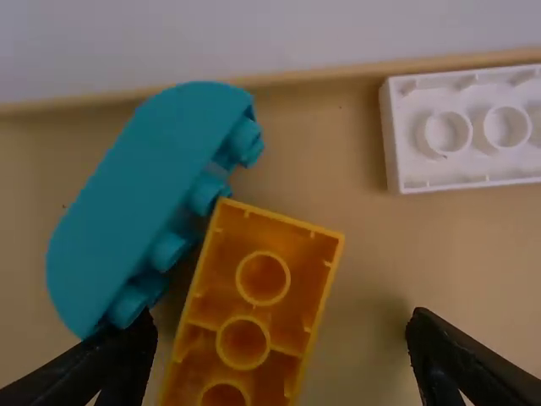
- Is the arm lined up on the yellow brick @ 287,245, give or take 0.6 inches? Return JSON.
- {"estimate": false}
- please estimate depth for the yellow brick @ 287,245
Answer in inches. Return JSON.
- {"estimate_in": 3.3}
